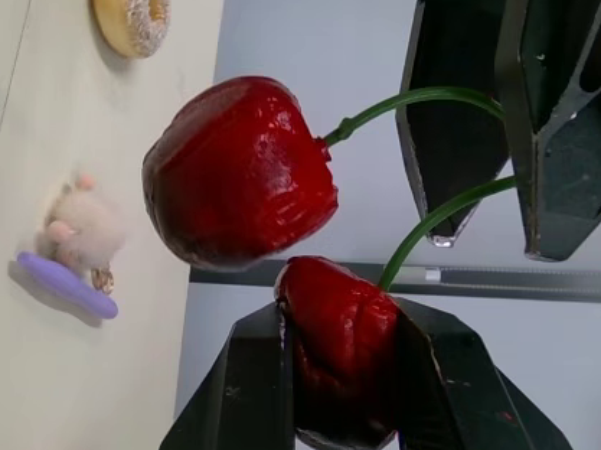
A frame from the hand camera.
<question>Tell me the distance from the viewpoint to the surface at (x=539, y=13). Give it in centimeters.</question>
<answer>8.1 cm.</answer>
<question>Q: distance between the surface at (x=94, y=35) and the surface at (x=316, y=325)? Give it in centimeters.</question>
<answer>39.3 cm.</answer>
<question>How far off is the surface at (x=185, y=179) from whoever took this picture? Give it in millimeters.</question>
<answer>87 mm.</answer>
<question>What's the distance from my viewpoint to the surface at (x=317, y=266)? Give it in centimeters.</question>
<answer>9.1 cm.</answer>
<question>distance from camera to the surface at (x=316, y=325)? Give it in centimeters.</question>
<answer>8.2 cm.</answer>
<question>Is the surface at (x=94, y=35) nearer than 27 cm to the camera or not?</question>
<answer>No.</answer>
